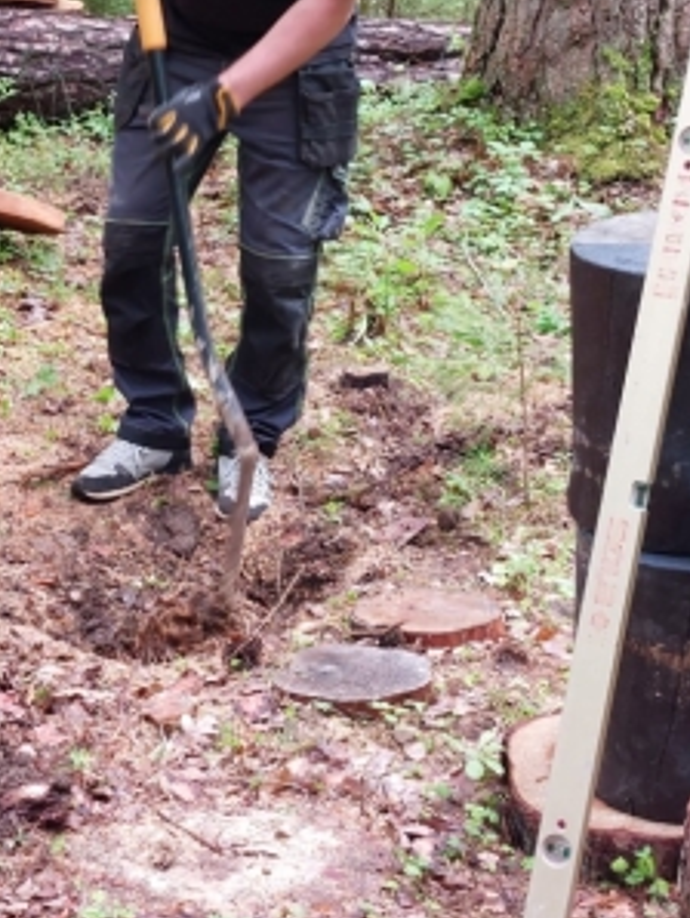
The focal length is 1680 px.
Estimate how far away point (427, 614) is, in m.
3.764
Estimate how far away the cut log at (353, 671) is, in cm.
347.1
